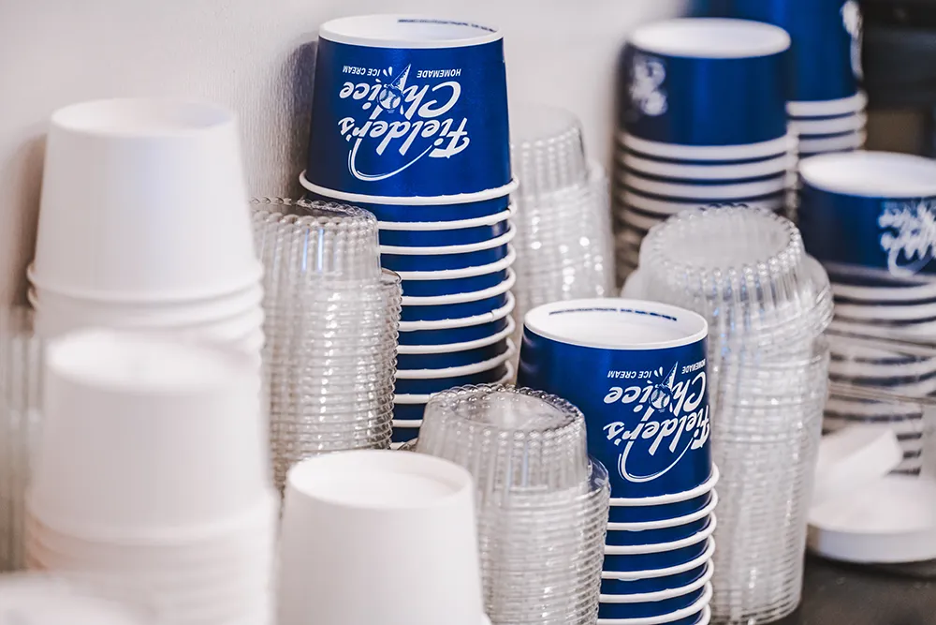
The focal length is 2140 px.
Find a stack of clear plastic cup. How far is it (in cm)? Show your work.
Position in the image: (327, 329)
Opposite edges: (318, 202), (332, 450)
Size in pixels = √((332 − 318)² + (450 − 202)²) = 248 px
Physical size ≈ 11.0 cm
Depth = focal length × physical size / size in pixels = 2140 × 11.0 / 248 = 94.9 cm
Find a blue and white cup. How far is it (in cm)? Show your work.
Position in the image: (409, 109)
Opposite edges: (312, 111), (506, 105)
Size in pixels = √((506 − 312)² + (111 − 105)²) = 194 px
Physical size ≈ 9.3 cm
Depth = focal length × physical size / size in pixels = 2140 × 9.3 / 194 = 102.6 cm
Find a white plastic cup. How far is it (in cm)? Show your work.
Position in the image: (148, 437)
Opposite edges: (41, 442), (266, 433)
Size in pixels = √((266 − 41)² + (442 − 433)²) = 225 px
Physical size ≈ 8.1 cm
Depth = focal length × physical size / size in pixels = 2140 × 8.1 / 225 = 77.0 cm
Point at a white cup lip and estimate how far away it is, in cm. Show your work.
Position in the image: (148, 296)
Opposite edges: (34, 285), (262, 277)
Size in pixels = √((262 − 34)² + (285 − 277)²) = 228 px
Physical size ≈ 9.1 cm
Depth = focal length × physical size / size in pixels = 2140 × 9.1 / 228 = 85.4 cm
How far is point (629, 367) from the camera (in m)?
0.97
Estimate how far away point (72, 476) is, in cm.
76.9
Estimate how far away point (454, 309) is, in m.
1.05
